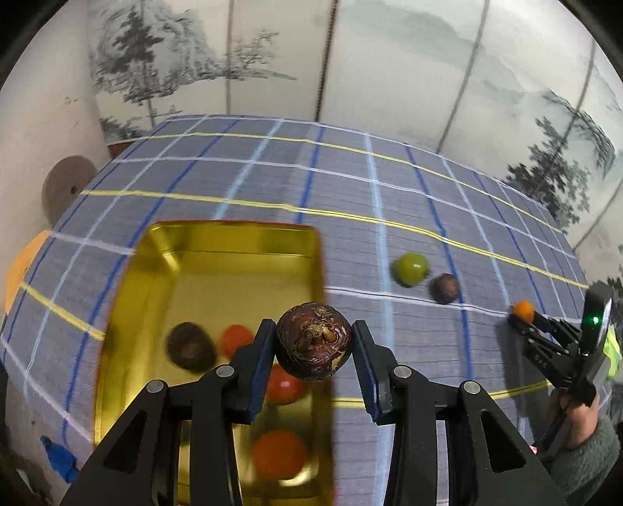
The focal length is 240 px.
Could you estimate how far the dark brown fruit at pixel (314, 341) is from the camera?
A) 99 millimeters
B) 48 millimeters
A

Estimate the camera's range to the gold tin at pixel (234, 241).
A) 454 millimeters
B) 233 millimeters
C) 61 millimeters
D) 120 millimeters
B

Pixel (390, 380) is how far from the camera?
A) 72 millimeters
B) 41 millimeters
A

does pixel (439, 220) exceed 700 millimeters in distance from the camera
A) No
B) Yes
A

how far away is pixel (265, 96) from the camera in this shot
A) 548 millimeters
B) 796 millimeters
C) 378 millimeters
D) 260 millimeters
B

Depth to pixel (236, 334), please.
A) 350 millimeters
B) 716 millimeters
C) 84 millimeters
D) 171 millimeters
D

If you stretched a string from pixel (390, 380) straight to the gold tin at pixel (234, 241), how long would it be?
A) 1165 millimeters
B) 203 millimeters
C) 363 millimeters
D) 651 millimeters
B

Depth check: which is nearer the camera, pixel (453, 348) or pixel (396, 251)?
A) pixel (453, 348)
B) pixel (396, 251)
A

